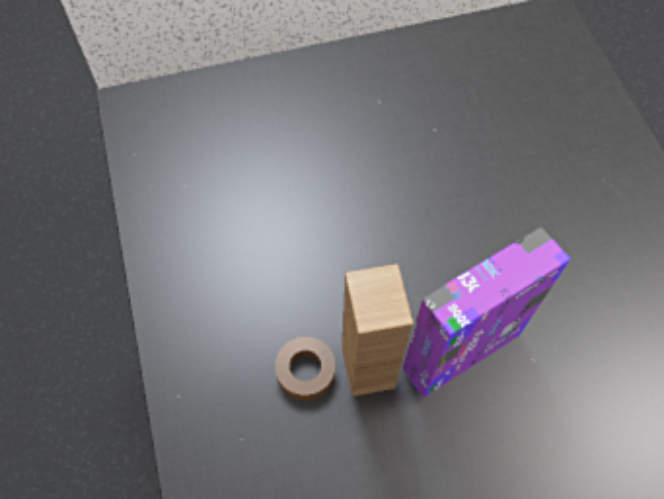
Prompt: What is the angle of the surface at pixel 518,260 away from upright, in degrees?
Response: 90°

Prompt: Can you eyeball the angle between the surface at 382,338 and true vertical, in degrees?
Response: 1°

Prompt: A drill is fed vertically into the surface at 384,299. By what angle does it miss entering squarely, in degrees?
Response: 0°

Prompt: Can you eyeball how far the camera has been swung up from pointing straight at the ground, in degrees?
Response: 28°

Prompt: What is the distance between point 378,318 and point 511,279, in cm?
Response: 11.2 cm

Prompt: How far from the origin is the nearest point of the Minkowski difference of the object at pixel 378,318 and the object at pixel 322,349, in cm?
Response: 1.1 cm

